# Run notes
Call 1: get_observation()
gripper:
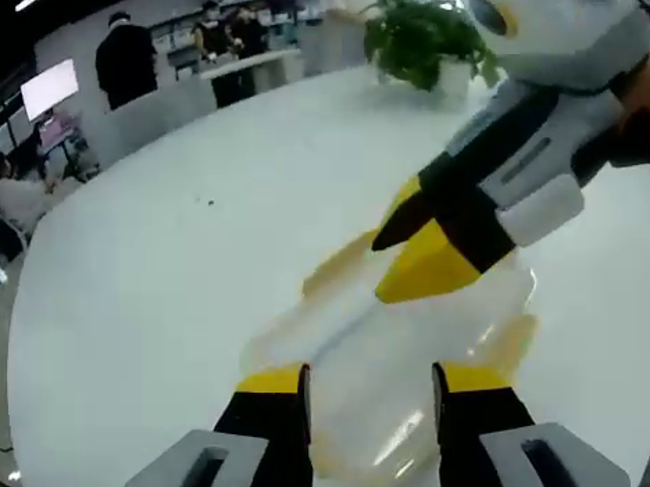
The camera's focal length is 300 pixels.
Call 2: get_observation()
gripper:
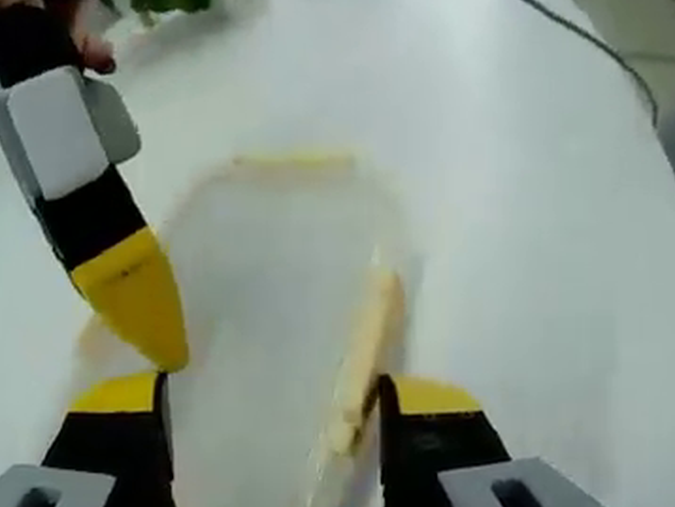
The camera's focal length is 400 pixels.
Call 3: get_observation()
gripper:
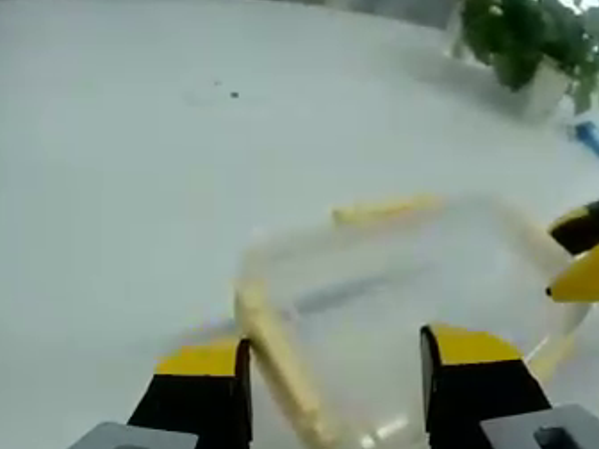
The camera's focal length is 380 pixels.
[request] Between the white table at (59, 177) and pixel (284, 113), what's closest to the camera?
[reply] The white table at (59, 177)
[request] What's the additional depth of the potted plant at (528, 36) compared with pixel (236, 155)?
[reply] About 186 millimeters
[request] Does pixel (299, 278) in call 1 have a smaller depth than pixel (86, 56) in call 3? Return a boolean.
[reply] True
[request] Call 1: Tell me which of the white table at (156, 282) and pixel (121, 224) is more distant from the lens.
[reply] Pixel (121, 224)
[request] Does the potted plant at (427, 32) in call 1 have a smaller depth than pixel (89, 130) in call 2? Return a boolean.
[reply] False
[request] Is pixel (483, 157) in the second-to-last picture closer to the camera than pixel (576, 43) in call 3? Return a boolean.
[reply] True
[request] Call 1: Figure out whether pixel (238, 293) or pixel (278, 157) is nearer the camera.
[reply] Pixel (238, 293)
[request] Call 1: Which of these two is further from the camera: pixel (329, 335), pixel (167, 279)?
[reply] Pixel (167, 279)
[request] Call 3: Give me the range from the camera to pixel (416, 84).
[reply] About 588 millimeters
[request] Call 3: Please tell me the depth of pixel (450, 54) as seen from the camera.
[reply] About 817 millimeters
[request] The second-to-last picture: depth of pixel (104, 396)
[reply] About 82 millimeters
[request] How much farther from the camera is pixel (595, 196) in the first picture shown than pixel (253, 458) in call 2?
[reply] 112 millimeters
